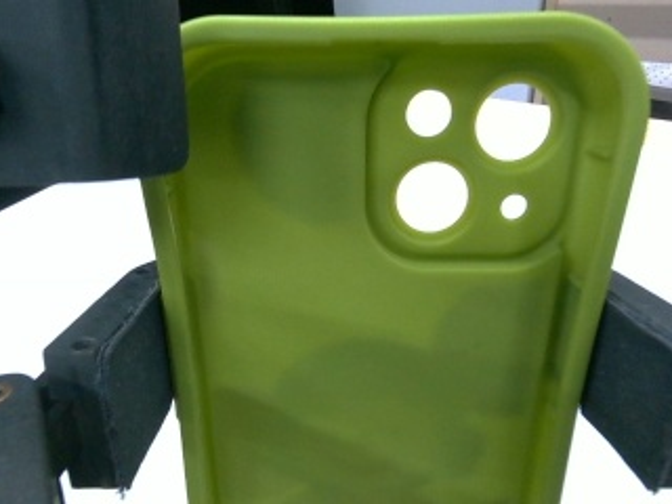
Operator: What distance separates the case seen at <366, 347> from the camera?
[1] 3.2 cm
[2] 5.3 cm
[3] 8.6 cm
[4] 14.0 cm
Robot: 3
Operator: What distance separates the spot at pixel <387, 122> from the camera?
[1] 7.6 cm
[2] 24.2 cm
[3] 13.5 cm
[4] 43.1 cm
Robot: 1
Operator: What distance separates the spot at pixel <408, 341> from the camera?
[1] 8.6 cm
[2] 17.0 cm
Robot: 1
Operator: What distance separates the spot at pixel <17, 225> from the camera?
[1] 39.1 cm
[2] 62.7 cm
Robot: 1
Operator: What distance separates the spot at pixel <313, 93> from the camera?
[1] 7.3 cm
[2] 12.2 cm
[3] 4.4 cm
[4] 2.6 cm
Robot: 1
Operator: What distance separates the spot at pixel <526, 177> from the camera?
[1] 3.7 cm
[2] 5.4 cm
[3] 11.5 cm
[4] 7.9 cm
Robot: 4
